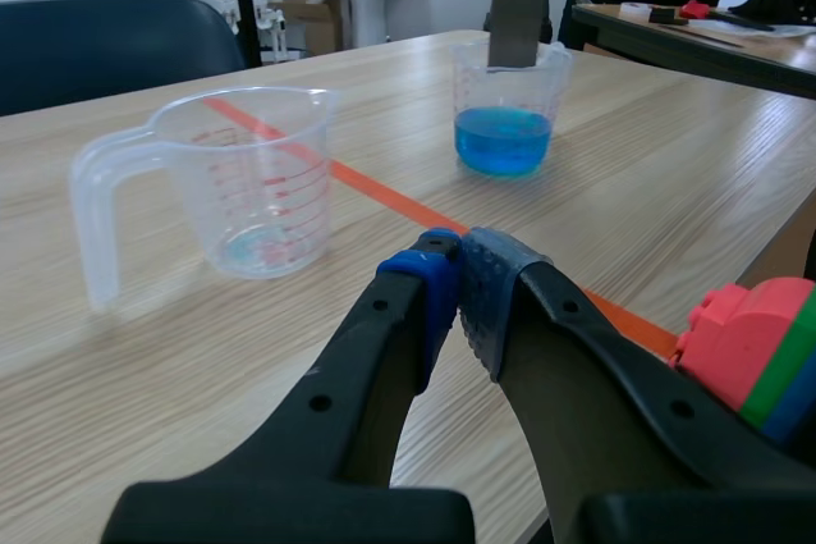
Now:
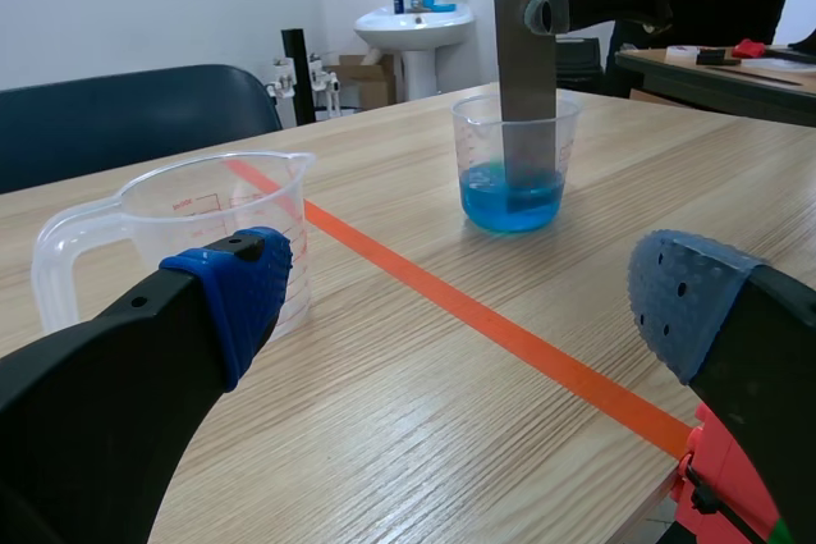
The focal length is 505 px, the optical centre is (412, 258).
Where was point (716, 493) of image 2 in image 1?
[699, 381]
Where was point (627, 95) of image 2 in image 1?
[581, 48]
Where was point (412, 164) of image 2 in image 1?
[394, 108]
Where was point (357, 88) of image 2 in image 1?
[303, 29]
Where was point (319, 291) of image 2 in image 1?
[330, 225]
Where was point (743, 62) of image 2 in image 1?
[690, 22]
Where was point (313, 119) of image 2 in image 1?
[260, 60]
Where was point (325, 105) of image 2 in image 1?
[270, 45]
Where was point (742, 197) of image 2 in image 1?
[699, 148]
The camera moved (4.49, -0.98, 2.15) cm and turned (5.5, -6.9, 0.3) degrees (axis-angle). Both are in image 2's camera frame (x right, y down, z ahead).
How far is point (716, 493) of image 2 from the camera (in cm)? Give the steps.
Match in image 1: (699, 381)
Lens distortion: small
With the camera's turn undone = (699, 381) rotated by (-5.5, 6.9, -0.3) degrees = (797, 445)
Shift in x = 797 - 716 = 81 px
Pixels from centre = 797 - 412 = 385 px
Depth = (focal length * move right - pixels from centre * move ahead) / shift = (505 * 4.49 - 385 * 2.15) / 81 = (2267.45 - 827.75) / 81 = 1439.7 / 81 = 17.8 cm
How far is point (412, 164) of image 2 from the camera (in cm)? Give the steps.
Match in image 1: (394, 108)
Lens distortion: small
With the camera's turn undone = (394, 108) rotated by (-5.5, 6.9, -0.3) degrees = (454, 159)
Shift in x = 454 - 412 = 42 px
Pixels from centre = 454 - 412 = 42 px
Depth = (focal length * move right - pixels from centre * move ahead) / shift = (505 * 4.49 - 42 * 2.15) / 42 = (2267.45 - 90.3) / 42 = 2177.15 / 42 = 51.8 cm
